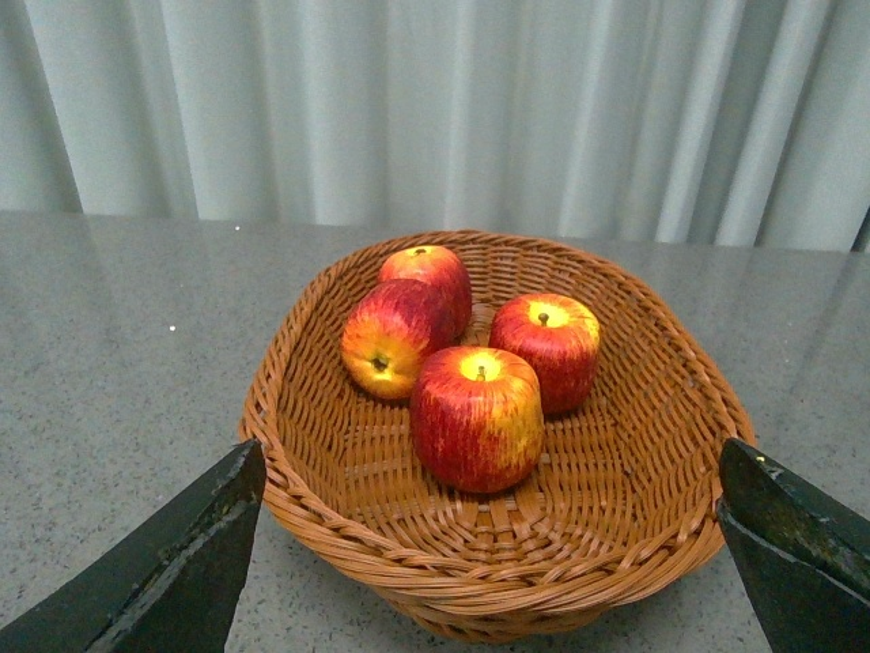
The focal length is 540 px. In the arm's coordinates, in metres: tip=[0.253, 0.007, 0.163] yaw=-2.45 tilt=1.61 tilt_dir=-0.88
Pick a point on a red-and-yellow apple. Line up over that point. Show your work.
Red-and-yellow apple: pixel (400, 323)
Where the gripper would land: below the picture
Gap right in the picture ≈ -0.026 m
Gap up in the picture ≈ 0.197 m
Picture right, in the arm's axes = (cos(yaw), sin(yaw)) = (cos(-2.45), sin(-2.45)) = (-0.770, -0.638)
Picture up, in the arm's axes = (-sin(yaw), cos(yaw)) = (0.638, -0.770)
Move = gap right × picture right + gap up × picture up = -0.026 × (-0.770, -0.638) + 0.197 × (0.638, -0.770) = (0.146, -0.135) m
Target = tip + move = (0.253, 0.007) + (0.146, -0.135) = (0.399, -0.128) m
Length of the move = √(0.146² + (-0.135)²) = 0.199 m
Already lined up (within 0.02 m)? 0.199 ≥ 0.02, so no
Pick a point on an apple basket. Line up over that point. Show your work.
Apple basket: pixel (612, 517)
Where the gripper would land: below the picture
Gap right in the picture ≈ 0.082 m
Gap up in the picture ≈ 0.111 m
Picture right, in the arm's axes = (cos(yaw), sin(yaw)) = (cos(-2.45), sin(-2.45)) = (-0.770, -0.638)
Picture up, in the arm's axes = (-sin(yaw), cos(yaw)) = (0.638, -0.770)
Move = gap right × picture right + gap up × picture up = 0.082 × (-0.770, -0.638) + 0.111 × (0.638, -0.770) = (0.008, -0.138) m
Target = tip + move = (0.253, 0.007) + (0.008, -0.138) = (0.261, -0.131) m
Length of the move = √(0.008² + (-0.138)²) = 0.138 m
Already lined up (within 0.02 m)? 0.138 ≥ 0.02, so no
